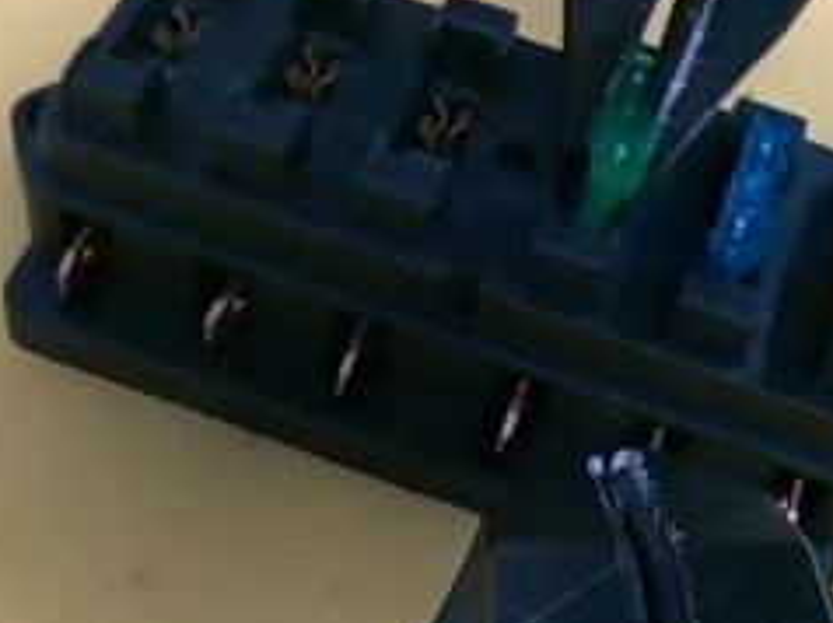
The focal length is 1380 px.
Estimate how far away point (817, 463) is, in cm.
13.7
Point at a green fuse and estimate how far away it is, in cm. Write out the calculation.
Position in the image: (624, 134)
Edges: (608, 224), (639, 52)
Span in pixels = √((639 - 608)² + (224 - 52)²) = 175 px
Real span ≈ 1.7 cm
Depth = focal length × real span / span in pixels = 1380 × 1.7 / 175 = 13.4 cm
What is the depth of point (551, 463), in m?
0.146
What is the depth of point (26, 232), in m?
0.159
